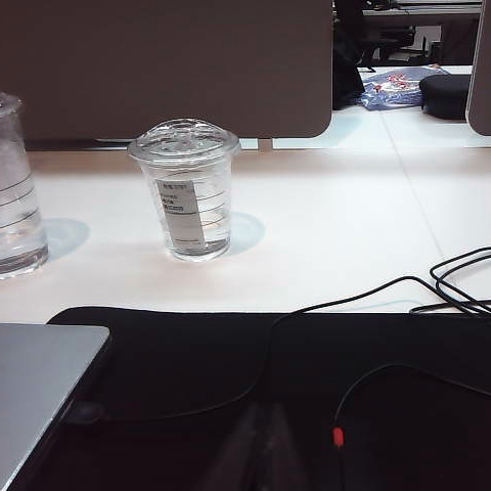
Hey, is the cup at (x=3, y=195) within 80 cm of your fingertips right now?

Yes.

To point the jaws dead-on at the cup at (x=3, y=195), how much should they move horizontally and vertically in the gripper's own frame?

Left: 25.3 cm and down: 8.8 cm.

